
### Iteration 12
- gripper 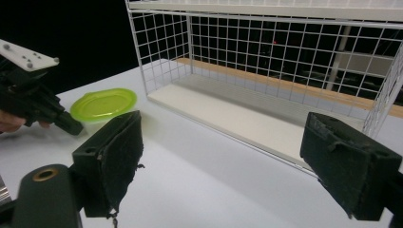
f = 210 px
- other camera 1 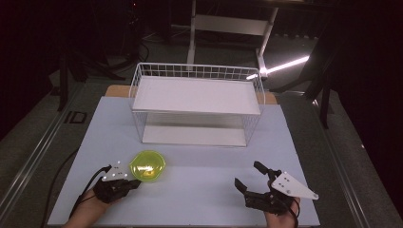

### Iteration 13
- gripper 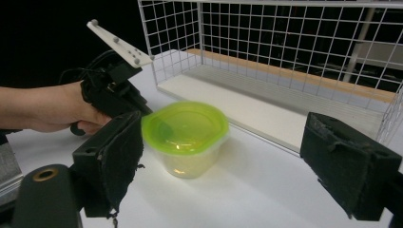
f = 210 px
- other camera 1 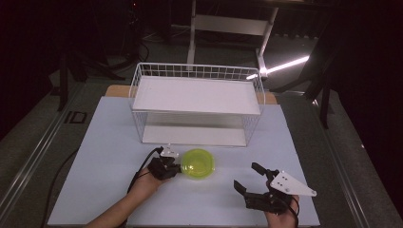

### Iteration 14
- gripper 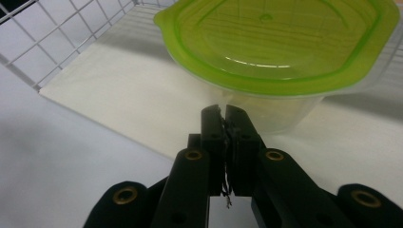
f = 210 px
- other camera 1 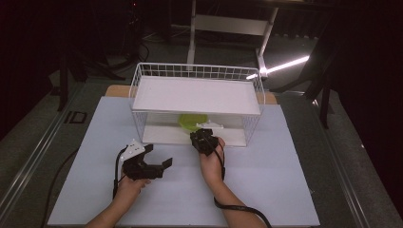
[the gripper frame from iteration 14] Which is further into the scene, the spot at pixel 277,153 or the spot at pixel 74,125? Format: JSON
{"value": "spot at pixel 74,125"}
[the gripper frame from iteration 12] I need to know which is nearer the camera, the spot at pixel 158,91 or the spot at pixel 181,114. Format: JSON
{"value": "spot at pixel 181,114"}
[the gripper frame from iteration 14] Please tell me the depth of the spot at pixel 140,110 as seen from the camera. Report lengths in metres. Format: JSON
{"value_m": 0.160}
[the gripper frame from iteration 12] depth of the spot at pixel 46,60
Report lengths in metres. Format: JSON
{"value_m": 0.309}
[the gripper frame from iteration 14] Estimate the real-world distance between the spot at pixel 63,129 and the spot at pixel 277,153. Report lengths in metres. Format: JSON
{"value_m": 0.180}
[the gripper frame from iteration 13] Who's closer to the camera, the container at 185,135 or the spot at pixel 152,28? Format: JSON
{"value": "container at 185,135"}
